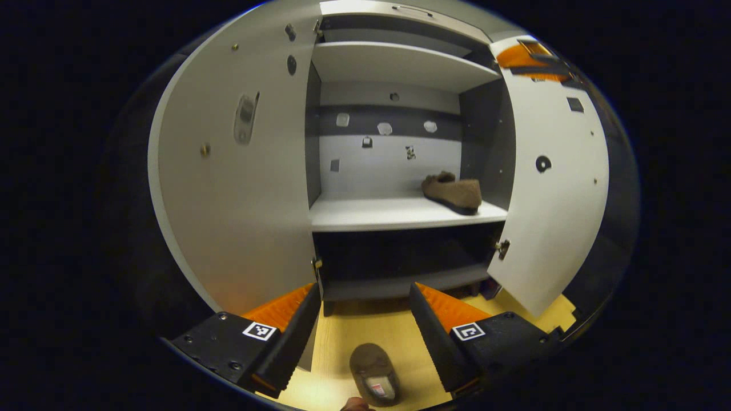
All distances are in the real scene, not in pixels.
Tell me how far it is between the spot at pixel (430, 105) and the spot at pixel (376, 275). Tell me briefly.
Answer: Roughly 613 millimetres.
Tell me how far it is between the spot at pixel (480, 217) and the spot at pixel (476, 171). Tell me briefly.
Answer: Roughly 225 millimetres.
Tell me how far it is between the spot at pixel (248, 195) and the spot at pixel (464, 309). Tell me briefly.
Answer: Roughly 183 millimetres.
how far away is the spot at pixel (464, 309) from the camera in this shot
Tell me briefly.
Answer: Roughly 87 millimetres.
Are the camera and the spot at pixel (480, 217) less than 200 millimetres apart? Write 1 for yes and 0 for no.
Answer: 0
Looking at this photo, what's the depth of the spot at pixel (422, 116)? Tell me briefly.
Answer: Estimated at 502 millimetres.
